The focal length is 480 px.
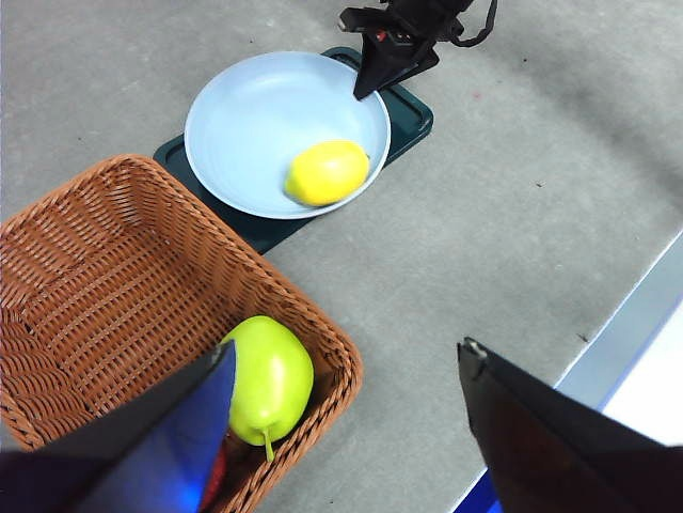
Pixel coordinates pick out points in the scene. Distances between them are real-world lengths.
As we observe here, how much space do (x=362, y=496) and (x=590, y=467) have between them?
318mm

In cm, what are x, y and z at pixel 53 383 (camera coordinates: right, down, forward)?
(-22.0, 9.3, 36.2)

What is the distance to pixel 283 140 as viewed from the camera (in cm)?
51.1

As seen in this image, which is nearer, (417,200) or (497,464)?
(497,464)

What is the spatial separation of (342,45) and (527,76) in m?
0.23

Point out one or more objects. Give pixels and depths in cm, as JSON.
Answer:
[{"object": "brown wicker basket", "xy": [97, 290], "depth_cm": 41.7}, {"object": "black tray", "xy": [411, 119], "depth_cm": 53.3}, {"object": "light blue plate", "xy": [257, 107], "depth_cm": 53.1}, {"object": "large green stemmed fruit", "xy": [268, 374], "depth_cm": 31.5}, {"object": "yellow lemon", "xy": [328, 172], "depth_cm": 42.7}]

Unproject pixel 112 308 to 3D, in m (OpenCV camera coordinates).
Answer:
(-0.198, 0.043, 0.407)

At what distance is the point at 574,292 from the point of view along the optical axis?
0.44 m

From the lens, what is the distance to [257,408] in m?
0.31

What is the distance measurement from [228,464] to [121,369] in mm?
115

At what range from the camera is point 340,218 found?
0.47 meters

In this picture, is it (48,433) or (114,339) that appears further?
(114,339)

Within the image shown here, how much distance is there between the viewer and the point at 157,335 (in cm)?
39.7

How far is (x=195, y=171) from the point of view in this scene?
0.45m

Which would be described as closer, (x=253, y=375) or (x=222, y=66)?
(x=253, y=375)

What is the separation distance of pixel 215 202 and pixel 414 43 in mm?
246

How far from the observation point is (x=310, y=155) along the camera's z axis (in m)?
0.43

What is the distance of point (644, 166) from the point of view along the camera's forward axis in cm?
51.5
